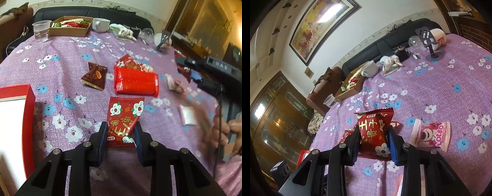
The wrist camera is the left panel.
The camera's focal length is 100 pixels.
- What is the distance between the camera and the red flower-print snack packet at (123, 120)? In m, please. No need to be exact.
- about 0.11 meters
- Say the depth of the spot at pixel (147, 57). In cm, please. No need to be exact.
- about 36 centimeters
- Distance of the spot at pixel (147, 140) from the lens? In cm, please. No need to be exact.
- about 8 centimeters
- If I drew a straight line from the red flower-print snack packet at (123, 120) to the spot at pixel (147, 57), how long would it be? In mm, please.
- about 316 millimeters
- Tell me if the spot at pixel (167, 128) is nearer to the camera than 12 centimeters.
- no
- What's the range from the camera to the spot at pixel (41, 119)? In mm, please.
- about 115 millimeters
